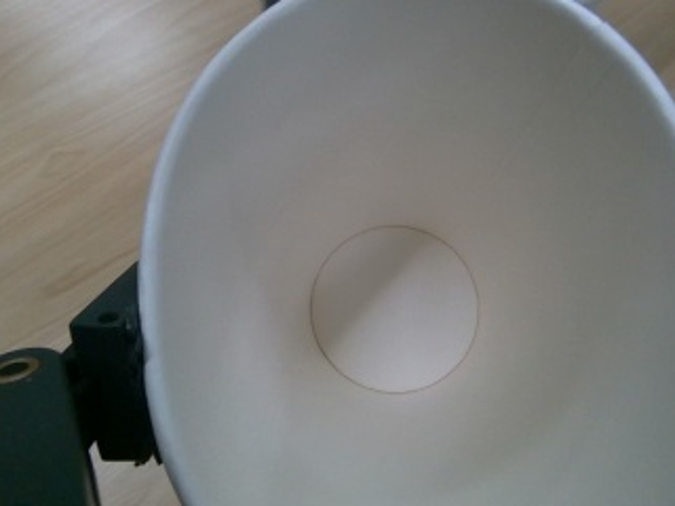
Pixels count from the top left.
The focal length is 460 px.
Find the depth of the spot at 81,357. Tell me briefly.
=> From where the picture was taken, the spot at 81,357 is about 0.066m away.
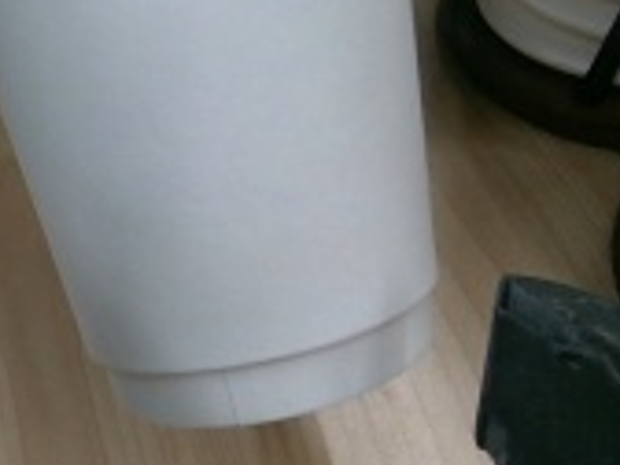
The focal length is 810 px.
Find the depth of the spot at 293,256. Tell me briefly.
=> From where the picture was taken, the spot at 293,256 is about 0.128m away.
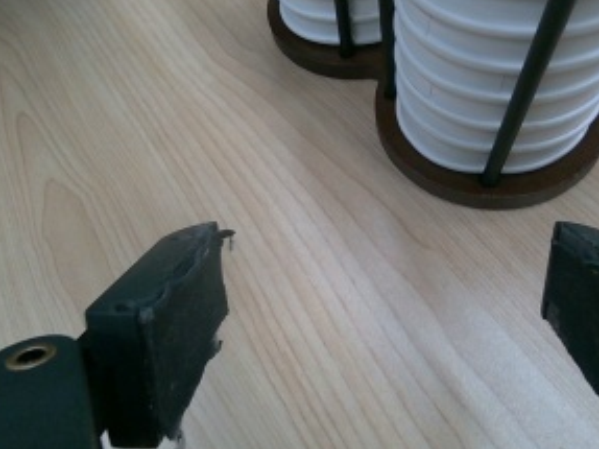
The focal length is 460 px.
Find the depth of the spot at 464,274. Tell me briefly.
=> From where the picture was taken, the spot at 464,274 is about 0.180m away.
